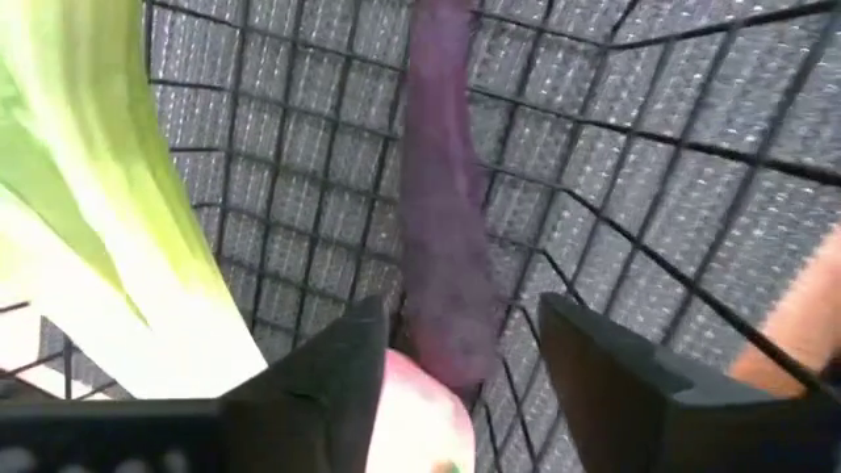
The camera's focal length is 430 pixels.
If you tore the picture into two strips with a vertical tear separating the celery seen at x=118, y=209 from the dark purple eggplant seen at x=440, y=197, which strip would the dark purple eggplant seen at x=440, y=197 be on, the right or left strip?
right

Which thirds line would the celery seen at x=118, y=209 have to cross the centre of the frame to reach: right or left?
right

